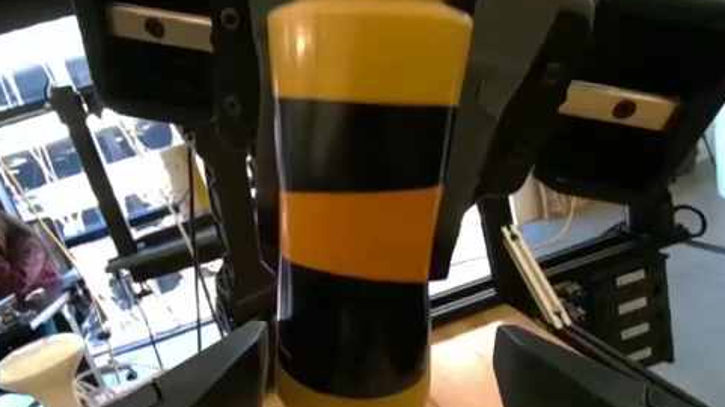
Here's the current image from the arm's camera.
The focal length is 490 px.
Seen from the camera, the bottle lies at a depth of 6.8cm.
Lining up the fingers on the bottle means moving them 0.5cm left and 6.1cm up.
